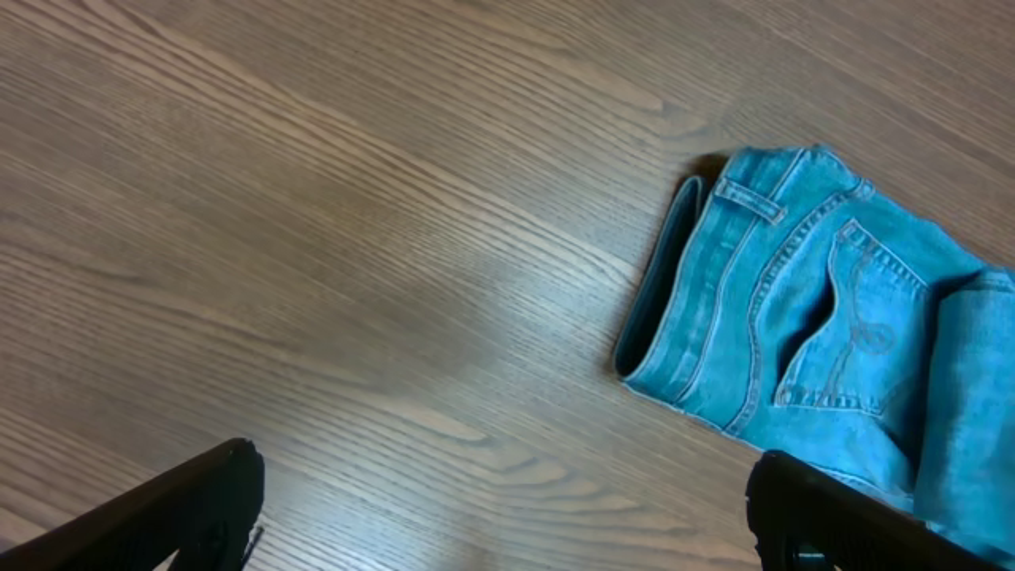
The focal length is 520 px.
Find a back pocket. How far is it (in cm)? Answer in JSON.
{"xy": [854, 365], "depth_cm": 38.1}
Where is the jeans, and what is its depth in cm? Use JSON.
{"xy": [819, 333], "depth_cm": 36.9}
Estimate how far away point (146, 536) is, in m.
0.066
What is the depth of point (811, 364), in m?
0.371
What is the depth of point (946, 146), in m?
0.411
